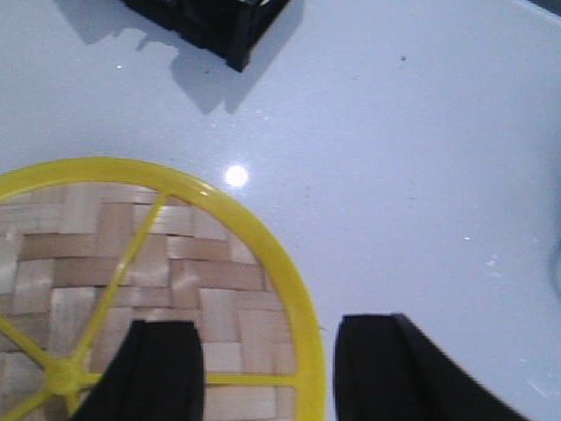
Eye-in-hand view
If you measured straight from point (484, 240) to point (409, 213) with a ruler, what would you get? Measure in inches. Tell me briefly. About 2.5 inches apart.
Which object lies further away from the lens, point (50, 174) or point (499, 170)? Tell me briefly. Probably point (499, 170).
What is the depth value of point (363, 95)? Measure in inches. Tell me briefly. The depth is 20.1 inches.
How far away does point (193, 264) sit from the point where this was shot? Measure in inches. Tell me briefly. Looks like 10.6 inches.
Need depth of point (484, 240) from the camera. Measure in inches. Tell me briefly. Looks like 18.7 inches.
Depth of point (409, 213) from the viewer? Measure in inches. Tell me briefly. Point (409, 213) sits about 18.6 inches away.
